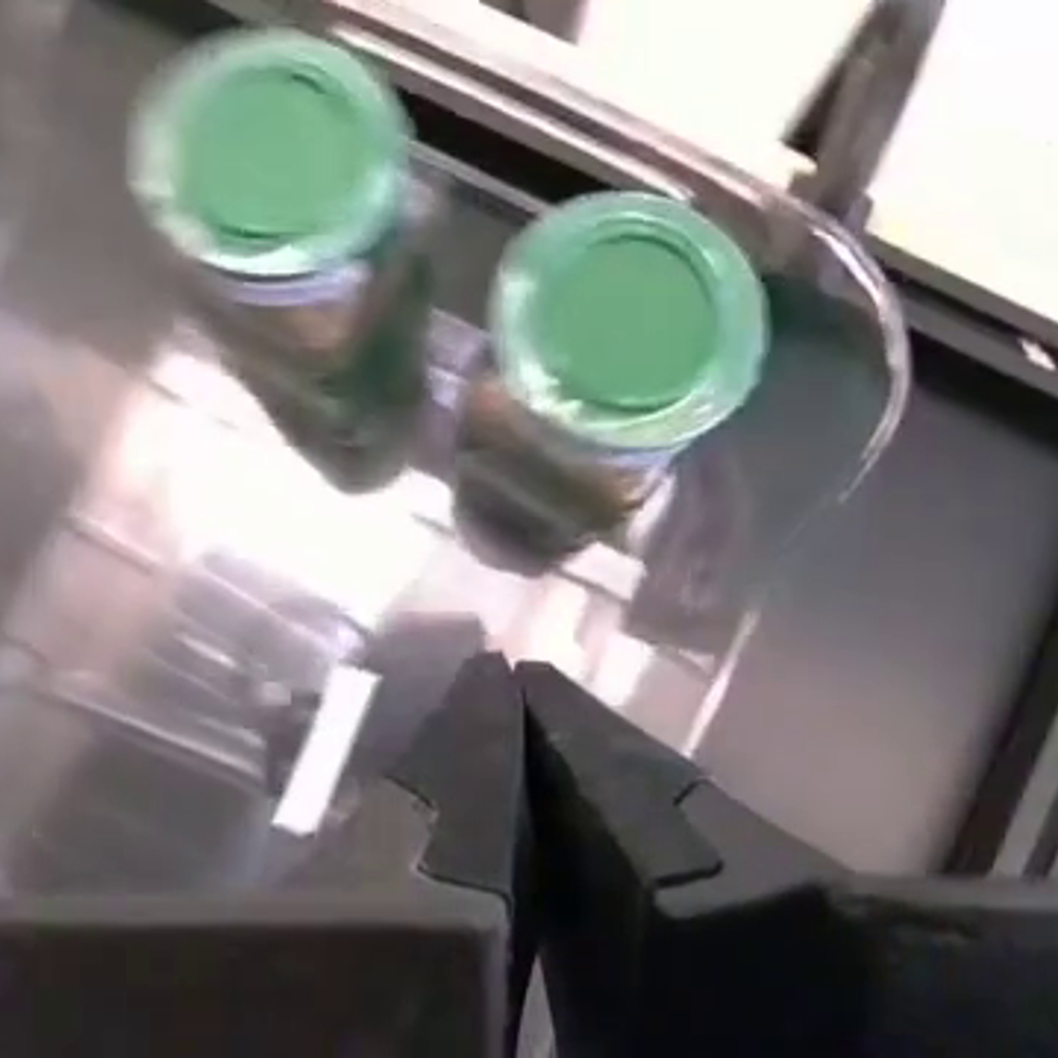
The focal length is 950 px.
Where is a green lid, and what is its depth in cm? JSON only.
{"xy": [627, 292], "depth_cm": 15.3}
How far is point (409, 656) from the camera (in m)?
0.27
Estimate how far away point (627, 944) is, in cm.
6.1
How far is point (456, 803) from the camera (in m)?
0.07
